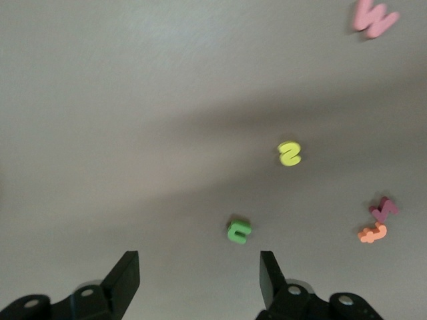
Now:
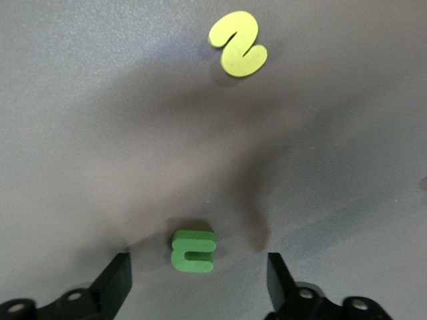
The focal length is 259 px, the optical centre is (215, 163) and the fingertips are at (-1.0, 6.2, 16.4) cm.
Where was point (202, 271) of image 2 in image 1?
[240, 242]
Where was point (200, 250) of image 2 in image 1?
[242, 232]
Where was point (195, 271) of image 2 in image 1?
[236, 241]
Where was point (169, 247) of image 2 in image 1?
[226, 227]
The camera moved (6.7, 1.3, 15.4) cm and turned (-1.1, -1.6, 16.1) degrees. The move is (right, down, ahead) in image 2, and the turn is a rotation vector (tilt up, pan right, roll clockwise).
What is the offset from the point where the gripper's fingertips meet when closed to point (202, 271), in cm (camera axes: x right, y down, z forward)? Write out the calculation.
Same point in image 1: (240, 242)
Lens distortion: small
With the camera's turn undone = (240, 242) rotated by (1.1, 1.6, -16.1) degrees = (267, 226)
Shift in x = 267 - 202 = 65 px
Pixels from centre = 267 - 215 = 52 px
Depth = (focal length * move right - pixels from centre * move ahead) / shift = (259 * 6.7 - 52 * 15.4) / 65 = (1735.3 - 800.8) / 65 = 934.5 / 65 = 14.4 cm
Right of the camera = (x - centre x) * depth / focal length = (202 - 215) * 14.4 / 259 = -0.7 cm
Down from the camera = (y - centre y) * depth / focal length = (271 - 163) * 14.4 / 259 = 6.0 cm
From the fingertips = (right, down, depth) - fingertips = (-0.7, 6.0, 14.4) - (-1.0, 6.2, 16.4) = (0.3, -0.2, -2.0) cm
Between the fingers? yes
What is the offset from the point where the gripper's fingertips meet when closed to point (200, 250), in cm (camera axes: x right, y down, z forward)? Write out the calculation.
Same point in image 1: (242, 232)
Lens distortion: small
With the camera's turn undone = (242, 232) rotated by (1.1, 1.6, -16.1) degrees = (267, 216)
Shift in x = 267 - 200 = 67 px
Pixels from centre = 267 - 215 = 52 px
Depth = (focal length * move right - pixels from centre * move ahead) / shift = (259 * 6.7 - 52 * 15.4) / 67 = (1735.3 - 800.8) / 67 = 934.5 / 67 = 13.9 cm
Right of the camera = (x - centre x) * depth / focal length = (200 - 215) * 13.9 / 259 = -0.8 cm
Down from the camera = (y - centre y) * depth / focal length = (250 - 163) * 13.9 / 259 = 4.7 cm
From the fingertips = (right, down, depth) - fingertips = (-0.8, 4.7, 13.9) - (-1.0, 6.2, 16.4) = (0.2, -1.5, -2.5) cm
Between the fingers? maybe
